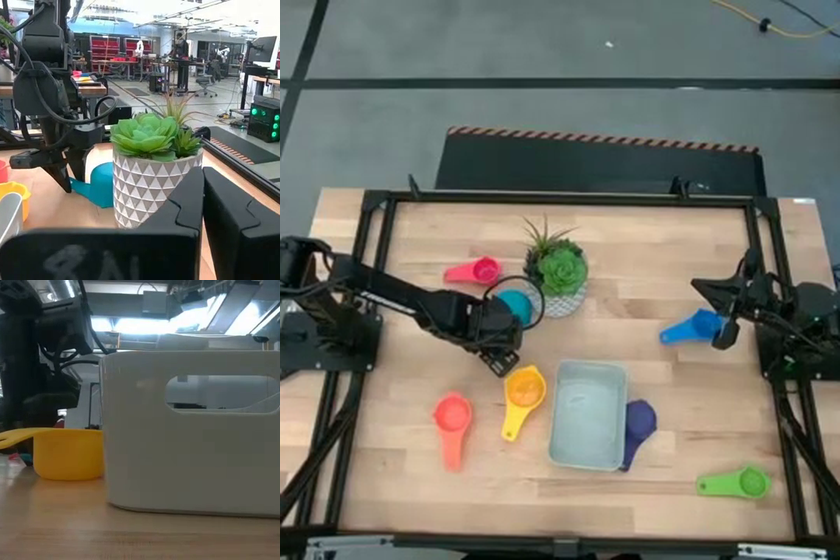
How far must I push the gripper forward so the fingertips line up with the teal cup located at [100, 185]? A rough figure will do.
28 centimeters
In this camera frame, is the teal cup located at [100, 185] above or below where the gripper is pointing, i.e. should it move up or down?
down
Horizontally speaking, is the teal cup located at [100, 185] right of the tool tip? Answer yes or no.
no
